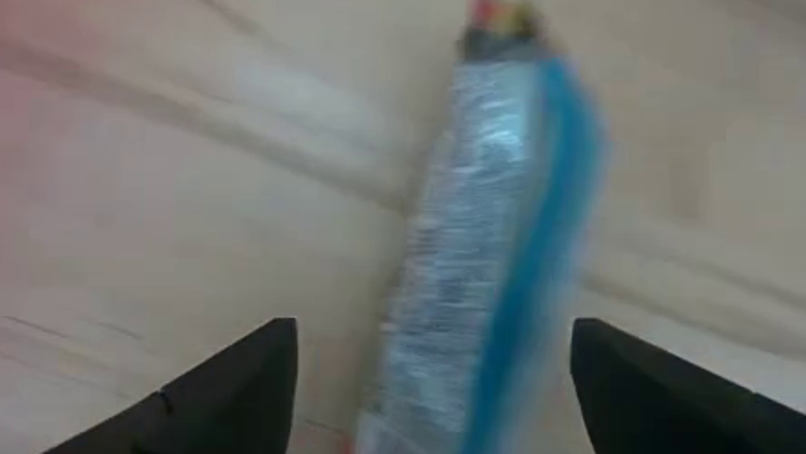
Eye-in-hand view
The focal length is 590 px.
Give me the fingertip distance to the blue-and-white bar at (478, 289). I need it in m. ~0.014 metres
